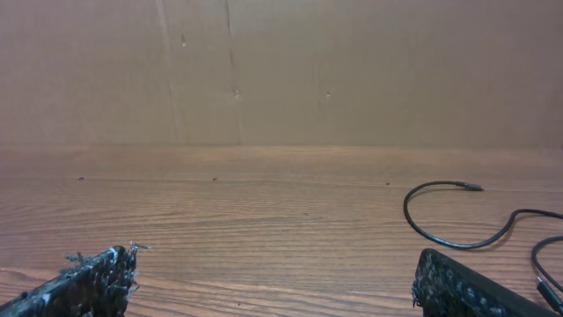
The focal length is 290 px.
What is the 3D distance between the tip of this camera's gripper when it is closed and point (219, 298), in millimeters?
235

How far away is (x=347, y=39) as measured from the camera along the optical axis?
21.18 inches

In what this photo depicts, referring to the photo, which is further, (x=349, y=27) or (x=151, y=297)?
(x=349, y=27)

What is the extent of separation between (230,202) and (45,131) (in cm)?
58.5

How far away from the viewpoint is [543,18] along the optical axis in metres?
0.487

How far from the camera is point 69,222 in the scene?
0.421 metres

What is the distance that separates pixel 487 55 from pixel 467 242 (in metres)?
0.372

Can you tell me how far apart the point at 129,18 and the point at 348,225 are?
0.574 metres

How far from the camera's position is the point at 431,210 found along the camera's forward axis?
1.329 feet

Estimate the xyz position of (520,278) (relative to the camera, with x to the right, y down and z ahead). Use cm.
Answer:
(25.2, 12.7, 29.6)

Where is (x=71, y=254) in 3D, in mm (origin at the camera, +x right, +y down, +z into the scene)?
(-265, 124, 361)

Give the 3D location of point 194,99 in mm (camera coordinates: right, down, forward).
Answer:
(-185, -125, 627)

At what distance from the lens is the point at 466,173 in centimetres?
49.3

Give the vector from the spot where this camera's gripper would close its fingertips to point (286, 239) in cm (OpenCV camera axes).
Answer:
(0.9, 7.0, 27.3)

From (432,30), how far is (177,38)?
19.24 inches

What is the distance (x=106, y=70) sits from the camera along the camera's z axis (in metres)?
0.623

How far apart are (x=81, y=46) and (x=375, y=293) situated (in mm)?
717

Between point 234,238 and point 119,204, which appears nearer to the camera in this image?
point 234,238

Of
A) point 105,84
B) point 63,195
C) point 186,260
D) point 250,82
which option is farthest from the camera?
point 105,84

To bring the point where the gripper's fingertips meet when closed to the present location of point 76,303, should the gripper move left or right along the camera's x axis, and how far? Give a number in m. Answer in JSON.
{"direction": "left", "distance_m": 0.047}

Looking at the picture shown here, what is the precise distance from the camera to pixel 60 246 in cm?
37.6

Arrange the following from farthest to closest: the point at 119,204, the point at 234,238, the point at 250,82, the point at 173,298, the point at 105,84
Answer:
the point at 105,84, the point at 250,82, the point at 119,204, the point at 234,238, the point at 173,298

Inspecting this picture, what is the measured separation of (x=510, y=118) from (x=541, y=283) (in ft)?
1.304

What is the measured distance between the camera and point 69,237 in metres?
0.390

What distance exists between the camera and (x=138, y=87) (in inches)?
24.80

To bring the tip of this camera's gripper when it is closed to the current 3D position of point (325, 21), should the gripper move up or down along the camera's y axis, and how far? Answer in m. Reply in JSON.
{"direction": "up", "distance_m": 0.287}

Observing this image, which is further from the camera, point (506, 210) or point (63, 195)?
point (63, 195)
